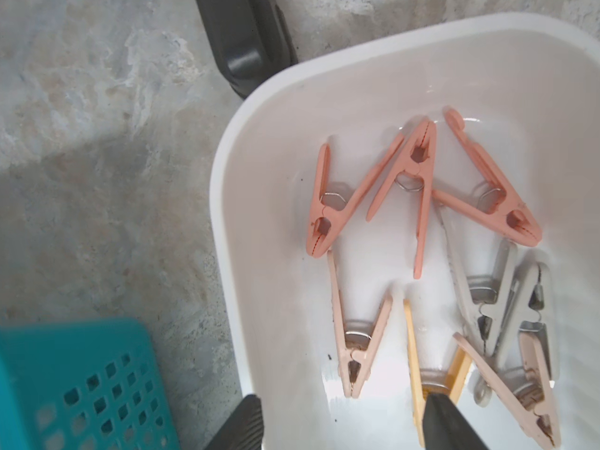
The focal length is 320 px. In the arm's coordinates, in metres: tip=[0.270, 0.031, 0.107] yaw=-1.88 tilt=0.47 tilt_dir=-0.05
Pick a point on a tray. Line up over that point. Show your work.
Tray: pixel (227, 221)
Spot straight below the gripper: (365, 315)
Gap right in the picture ≈ -0.055 m
Gap up in the picture ≈ 0.052 m
Picture right, in the arm's axes = (cos(yaw), sin(yaw)) = (cos(-1.88), sin(-1.88)) = (-0.304, -0.953)
Picture up, in the arm's axes = (-sin(yaw), cos(yaw)) = (0.953, -0.304)
Move = gap right × picture right + gap up × picture up = -0.055 × (-0.304, -0.953) + 0.052 × (0.953, -0.304) = (0.066, 0.037) m
New position = tip + move = (0.270, 0.031) + (0.066, 0.037) = (0.336, 0.068) m
Distance to move = √(0.066² + 0.037²) = 0.076 m
Lined up before moving (within 0.02 m)? 0.076 ≥ 0.02, so no
